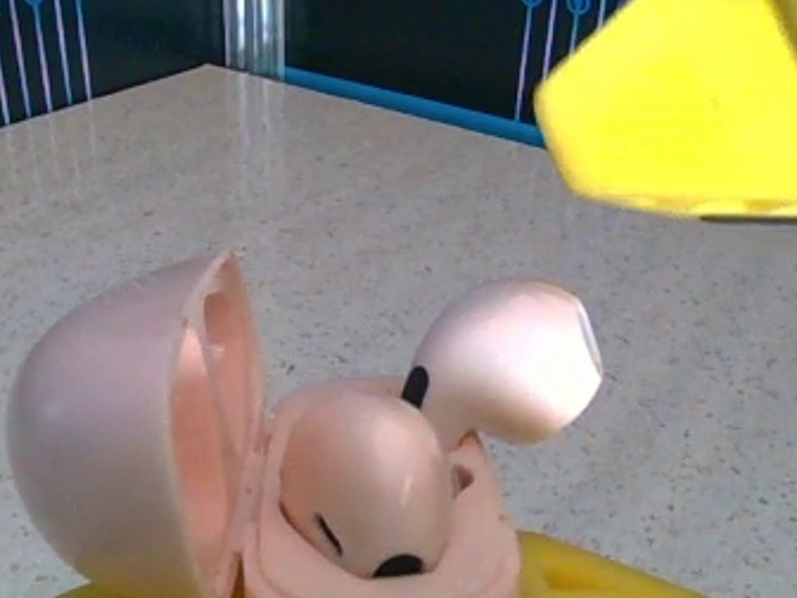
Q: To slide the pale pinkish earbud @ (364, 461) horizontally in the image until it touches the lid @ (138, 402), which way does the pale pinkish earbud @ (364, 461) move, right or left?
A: Left
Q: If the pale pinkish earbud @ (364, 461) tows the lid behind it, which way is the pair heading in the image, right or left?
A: Right
